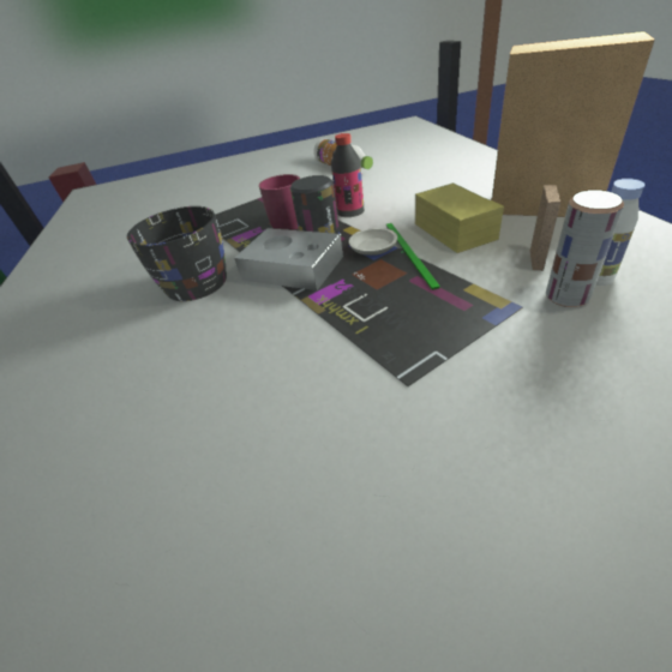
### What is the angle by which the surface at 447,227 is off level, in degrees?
90°.

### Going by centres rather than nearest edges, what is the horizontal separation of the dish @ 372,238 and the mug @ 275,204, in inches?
8.6 inches.

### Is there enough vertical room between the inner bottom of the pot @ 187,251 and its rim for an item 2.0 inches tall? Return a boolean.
True

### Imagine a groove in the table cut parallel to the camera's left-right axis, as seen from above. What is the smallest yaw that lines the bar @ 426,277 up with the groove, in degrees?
79°.

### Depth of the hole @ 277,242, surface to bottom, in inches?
0.3 inches.

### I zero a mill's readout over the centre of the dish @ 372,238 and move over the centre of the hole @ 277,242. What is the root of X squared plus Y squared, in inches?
6.4 inches.

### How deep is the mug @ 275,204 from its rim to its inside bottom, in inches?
3.3 inches.

